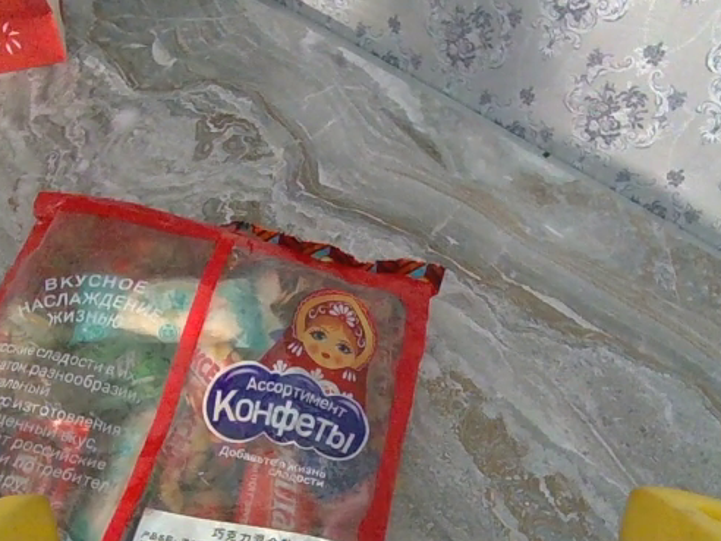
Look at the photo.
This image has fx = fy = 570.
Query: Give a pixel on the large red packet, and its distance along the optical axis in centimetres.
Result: x=246, y=436, 22 cm
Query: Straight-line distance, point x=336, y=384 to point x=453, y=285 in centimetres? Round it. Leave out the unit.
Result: 12
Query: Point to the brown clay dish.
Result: not in the image
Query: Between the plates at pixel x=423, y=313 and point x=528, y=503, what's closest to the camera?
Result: can't see any plates
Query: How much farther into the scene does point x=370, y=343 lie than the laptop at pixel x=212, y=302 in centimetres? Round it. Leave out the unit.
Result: not in frame
